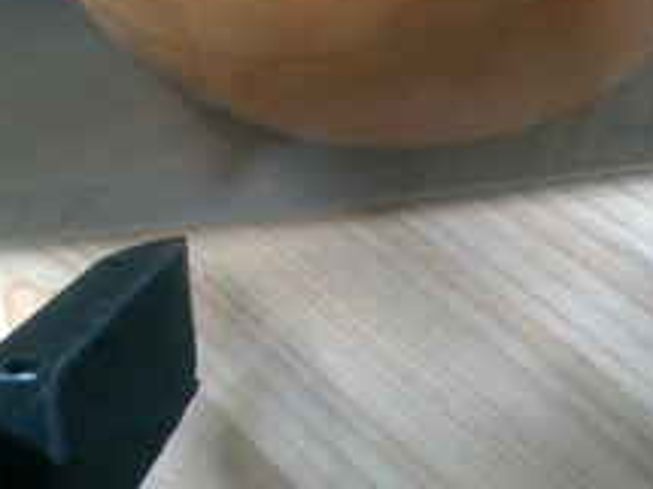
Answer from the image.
**Depth estimate for the spot at pixel (x=372, y=375), please.**
4in

**Depth estimate for the spot at pixel (x=47, y=135), please.**
3in

**Depth estimate for the spot at pixel (x=429, y=195), please.**
5in

**Depth estimate for the spot at pixel (x=444, y=329), please.**
5in

**Depth estimate for the spot at pixel (x=229, y=174), please.**
4in

**Depth estimate for the spot at pixel (x=305, y=484), please.**
4in

